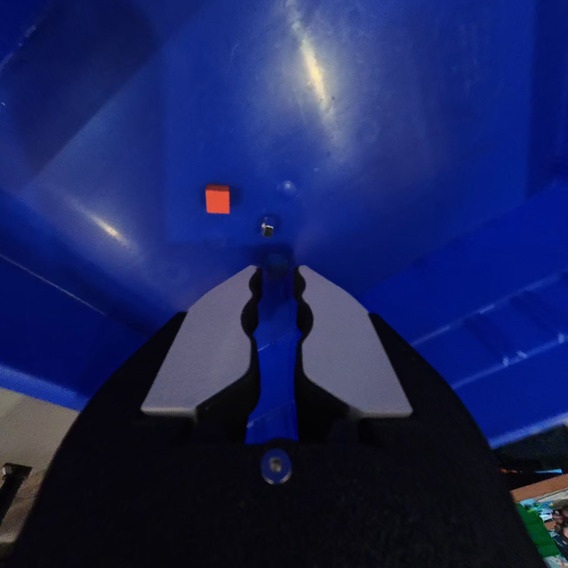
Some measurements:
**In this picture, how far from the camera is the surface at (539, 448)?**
About 1.12 m.

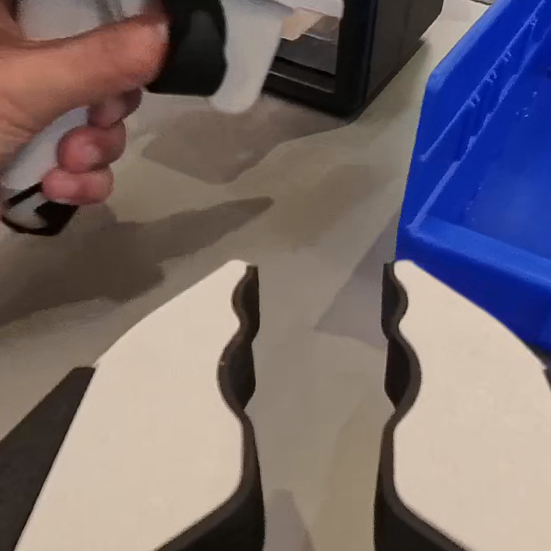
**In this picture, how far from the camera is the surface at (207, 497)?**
About 0.07 m.

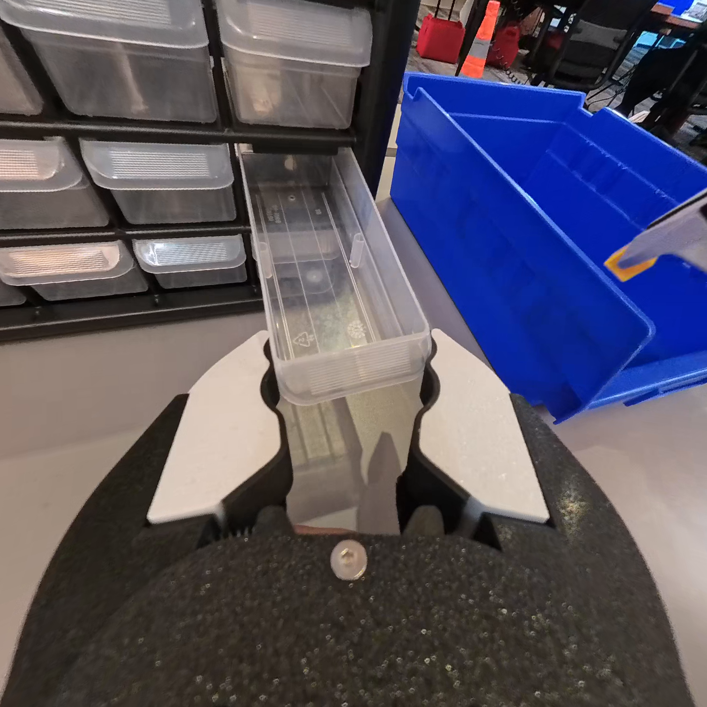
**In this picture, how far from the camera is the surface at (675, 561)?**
About 0.17 m.

